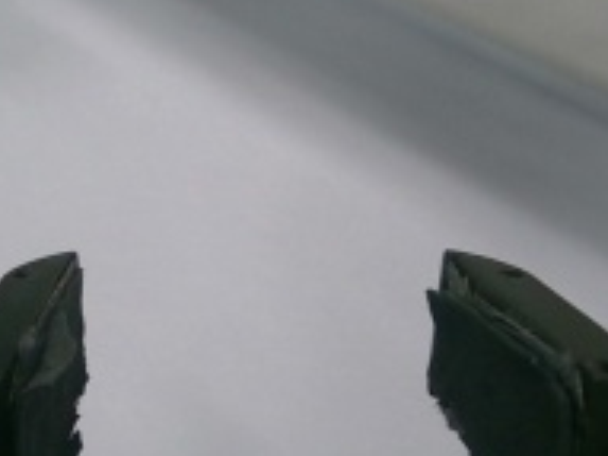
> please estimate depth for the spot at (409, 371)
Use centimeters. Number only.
22.5
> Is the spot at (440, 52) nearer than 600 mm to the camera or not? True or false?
true
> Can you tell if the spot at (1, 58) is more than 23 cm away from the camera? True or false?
true
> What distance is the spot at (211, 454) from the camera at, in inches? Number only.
8.7
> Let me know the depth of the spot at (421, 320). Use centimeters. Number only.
23.2
